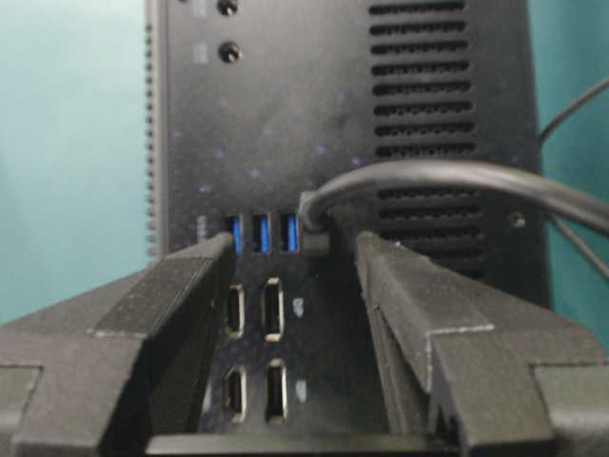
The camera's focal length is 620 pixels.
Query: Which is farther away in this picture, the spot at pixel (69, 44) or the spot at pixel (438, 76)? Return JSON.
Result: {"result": "spot at pixel (69, 44)"}
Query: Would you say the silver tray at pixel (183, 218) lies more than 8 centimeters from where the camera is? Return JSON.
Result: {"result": null}
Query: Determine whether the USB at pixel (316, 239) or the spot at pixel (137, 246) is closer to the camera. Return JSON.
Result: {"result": "USB at pixel (316, 239)"}
